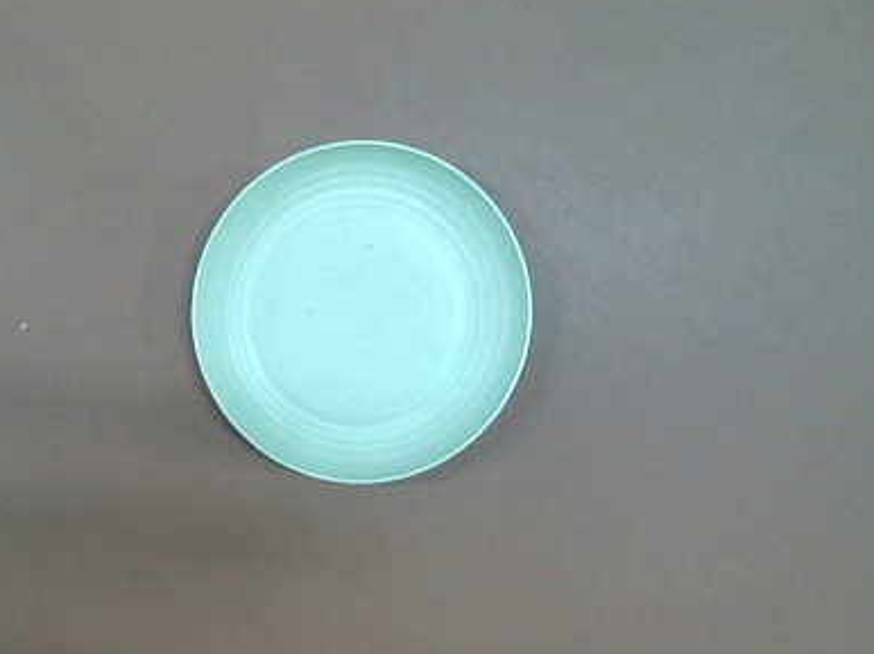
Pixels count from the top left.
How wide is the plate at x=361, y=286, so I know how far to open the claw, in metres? Maybe 0.225 m.
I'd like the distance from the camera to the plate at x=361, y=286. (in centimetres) Maybe 59.6 cm.
